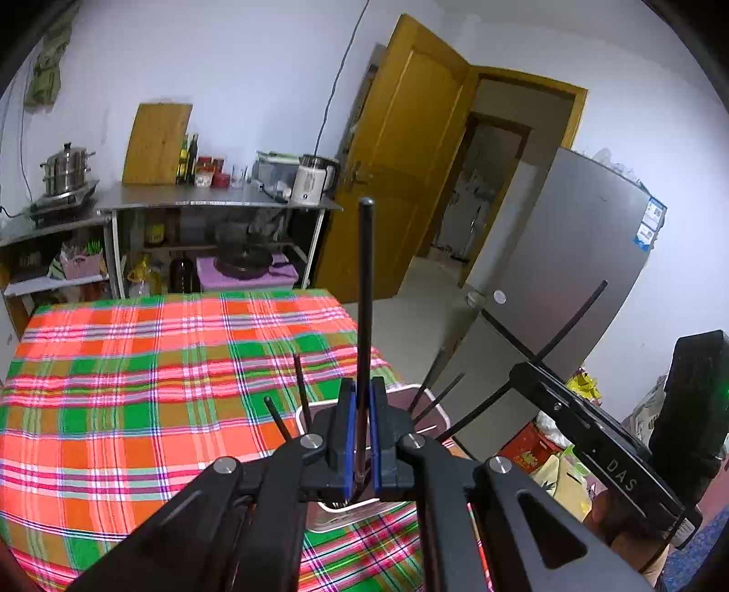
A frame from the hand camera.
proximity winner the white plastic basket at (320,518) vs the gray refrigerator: The white plastic basket
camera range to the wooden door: 1.37 metres
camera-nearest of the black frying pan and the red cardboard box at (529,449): The red cardboard box
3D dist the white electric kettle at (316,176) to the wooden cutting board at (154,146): 0.86 metres
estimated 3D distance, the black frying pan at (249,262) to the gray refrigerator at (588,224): 1.48 metres
